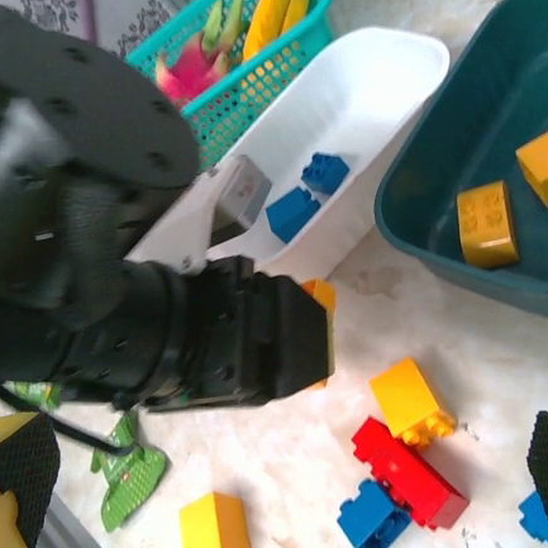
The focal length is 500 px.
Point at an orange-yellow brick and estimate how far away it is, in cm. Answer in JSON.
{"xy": [414, 415], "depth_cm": 28.1}
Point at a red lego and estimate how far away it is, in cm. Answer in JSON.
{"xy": [417, 487], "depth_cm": 26.1}
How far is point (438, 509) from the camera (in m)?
0.250
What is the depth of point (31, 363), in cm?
16.9
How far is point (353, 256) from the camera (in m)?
0.412
